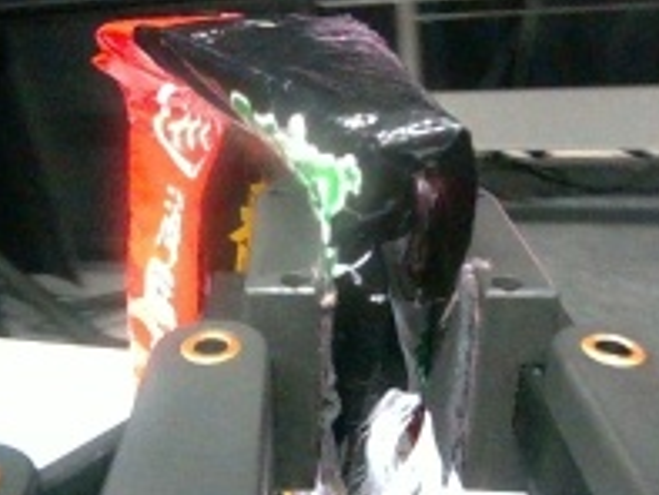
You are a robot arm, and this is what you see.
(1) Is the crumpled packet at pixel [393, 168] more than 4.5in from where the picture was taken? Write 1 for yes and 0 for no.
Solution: 0
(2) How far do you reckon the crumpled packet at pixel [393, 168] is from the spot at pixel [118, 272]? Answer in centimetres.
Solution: 181.7
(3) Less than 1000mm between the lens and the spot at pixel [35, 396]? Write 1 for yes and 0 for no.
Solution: 1
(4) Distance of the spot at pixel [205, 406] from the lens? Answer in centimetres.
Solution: 6.4
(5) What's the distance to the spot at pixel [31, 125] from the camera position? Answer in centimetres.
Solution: 148.5
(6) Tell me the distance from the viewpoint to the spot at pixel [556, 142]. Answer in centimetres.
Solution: 179.0
